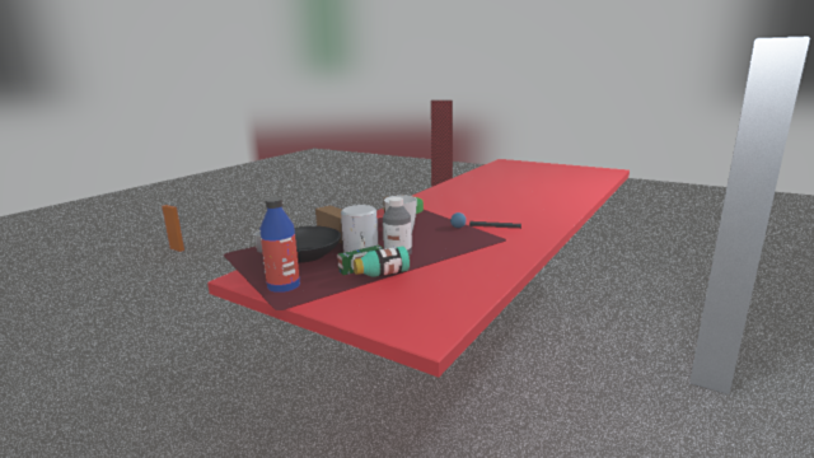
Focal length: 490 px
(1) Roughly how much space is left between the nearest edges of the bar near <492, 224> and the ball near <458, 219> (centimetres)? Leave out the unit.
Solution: 1.7
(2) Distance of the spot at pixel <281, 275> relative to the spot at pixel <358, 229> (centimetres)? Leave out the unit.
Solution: 18.5
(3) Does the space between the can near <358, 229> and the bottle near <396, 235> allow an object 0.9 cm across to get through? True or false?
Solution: True
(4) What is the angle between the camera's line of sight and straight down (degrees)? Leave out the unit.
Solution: 71
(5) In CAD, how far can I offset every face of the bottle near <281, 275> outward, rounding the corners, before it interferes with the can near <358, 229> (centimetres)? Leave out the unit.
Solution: 12.2
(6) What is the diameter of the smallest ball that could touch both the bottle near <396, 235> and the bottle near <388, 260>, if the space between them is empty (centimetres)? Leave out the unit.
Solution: 4.3
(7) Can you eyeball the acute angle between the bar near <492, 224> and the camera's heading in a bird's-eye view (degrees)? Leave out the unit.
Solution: 76
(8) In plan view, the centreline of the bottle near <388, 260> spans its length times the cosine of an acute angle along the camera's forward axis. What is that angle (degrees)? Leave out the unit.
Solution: 69
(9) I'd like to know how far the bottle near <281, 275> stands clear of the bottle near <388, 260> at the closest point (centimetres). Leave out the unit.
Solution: 10.5
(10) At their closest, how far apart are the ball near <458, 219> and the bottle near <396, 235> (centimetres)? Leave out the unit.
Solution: 17.0
